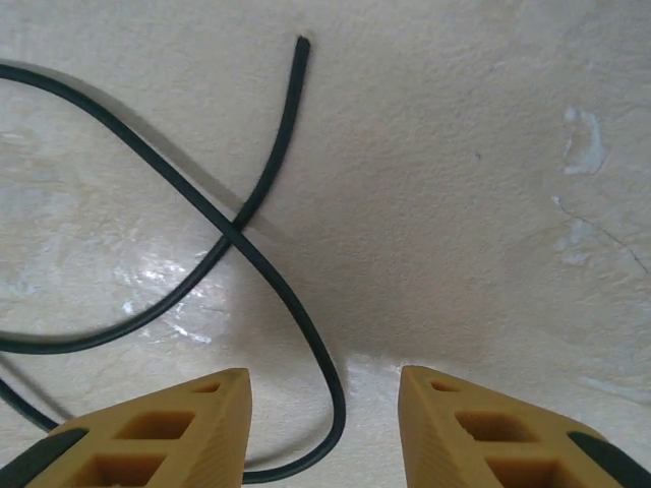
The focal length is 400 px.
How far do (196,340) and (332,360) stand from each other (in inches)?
1.46

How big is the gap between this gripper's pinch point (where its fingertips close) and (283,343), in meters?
0.018

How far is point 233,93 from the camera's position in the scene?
0.298ft

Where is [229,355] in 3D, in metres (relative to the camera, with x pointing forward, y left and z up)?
(0.109, 0.025, -0.031)

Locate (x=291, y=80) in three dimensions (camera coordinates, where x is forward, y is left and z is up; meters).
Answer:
(0.088, 0.007, 0.035)

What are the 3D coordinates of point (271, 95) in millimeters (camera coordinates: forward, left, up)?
(90, 12, 33)

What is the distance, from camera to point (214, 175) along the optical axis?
0.096 m

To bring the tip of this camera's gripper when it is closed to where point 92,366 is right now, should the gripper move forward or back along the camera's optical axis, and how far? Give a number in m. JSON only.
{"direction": "forward", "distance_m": 0.020}

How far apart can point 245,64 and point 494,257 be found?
0.073 meters

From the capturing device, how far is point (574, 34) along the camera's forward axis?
0.082 metres

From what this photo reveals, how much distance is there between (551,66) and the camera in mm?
84

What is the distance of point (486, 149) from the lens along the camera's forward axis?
89mm

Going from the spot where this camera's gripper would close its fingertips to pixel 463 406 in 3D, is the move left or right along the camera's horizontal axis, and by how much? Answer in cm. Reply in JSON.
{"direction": "right", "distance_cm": 2.5}

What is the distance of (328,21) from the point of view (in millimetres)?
85

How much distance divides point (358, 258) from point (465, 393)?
1.50 inches

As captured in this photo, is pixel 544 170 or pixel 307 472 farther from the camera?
pixel 307 472

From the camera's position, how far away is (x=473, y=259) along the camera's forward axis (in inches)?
3.78

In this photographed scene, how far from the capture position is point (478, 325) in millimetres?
100

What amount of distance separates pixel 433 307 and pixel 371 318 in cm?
1.6

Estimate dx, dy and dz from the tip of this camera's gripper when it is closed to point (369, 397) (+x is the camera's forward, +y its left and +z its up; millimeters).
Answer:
(14, -12, -8)

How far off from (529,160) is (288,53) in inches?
2.30

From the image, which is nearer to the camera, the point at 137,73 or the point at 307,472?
the point at 137,73

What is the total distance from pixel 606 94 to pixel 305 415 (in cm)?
10.6

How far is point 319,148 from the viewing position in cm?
9.2
